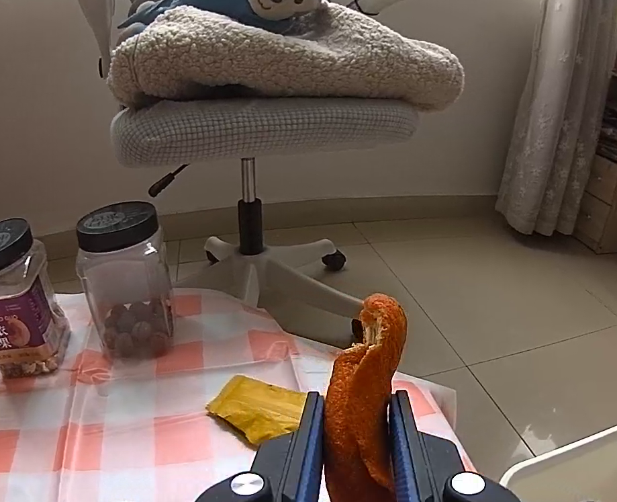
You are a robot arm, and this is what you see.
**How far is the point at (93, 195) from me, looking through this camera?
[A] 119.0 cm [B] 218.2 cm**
A

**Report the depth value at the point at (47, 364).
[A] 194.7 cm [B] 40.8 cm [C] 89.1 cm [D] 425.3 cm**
B

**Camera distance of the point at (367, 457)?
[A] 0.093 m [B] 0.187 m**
A

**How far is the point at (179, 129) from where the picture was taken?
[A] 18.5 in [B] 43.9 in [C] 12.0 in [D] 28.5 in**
A

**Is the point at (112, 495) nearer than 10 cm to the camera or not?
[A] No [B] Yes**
A

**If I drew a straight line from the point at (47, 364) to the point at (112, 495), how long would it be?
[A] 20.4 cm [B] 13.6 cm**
A

